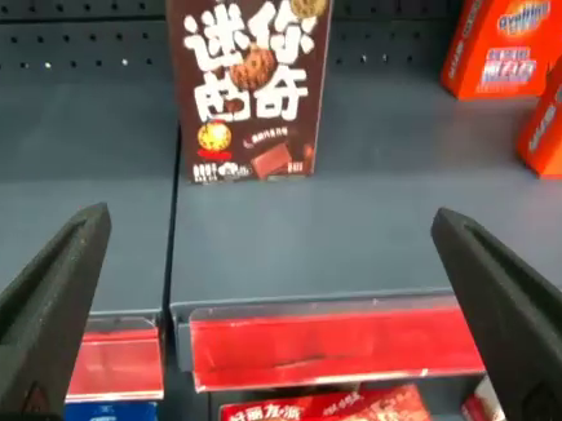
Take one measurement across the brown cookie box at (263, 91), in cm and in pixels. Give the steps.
Real size ≈ 8.9 cm
Edges: (176, 91), (321, 91)
Apparent size = 321 - 176 = 145 px
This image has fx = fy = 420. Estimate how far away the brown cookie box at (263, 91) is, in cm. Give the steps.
Depth = focal length * real size / apparent size = 420 * 8.9 / 145 = 25.8 cm
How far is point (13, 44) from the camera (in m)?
0.405
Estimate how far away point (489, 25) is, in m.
0.357
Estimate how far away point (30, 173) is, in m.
0.312
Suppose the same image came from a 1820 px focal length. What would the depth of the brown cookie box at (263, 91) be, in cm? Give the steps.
Depth = focal length * real size / apparent size = 1820 * 8.9 / 145 = 111.7 cm
